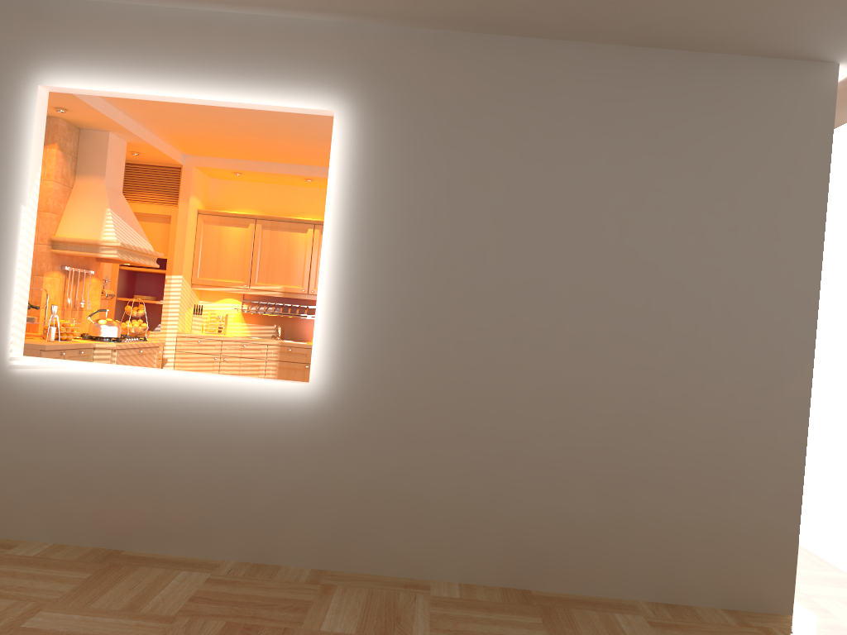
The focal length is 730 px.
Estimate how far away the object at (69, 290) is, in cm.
601.8
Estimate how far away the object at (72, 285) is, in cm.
607.7
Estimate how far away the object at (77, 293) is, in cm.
617.8
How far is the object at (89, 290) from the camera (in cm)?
637.9
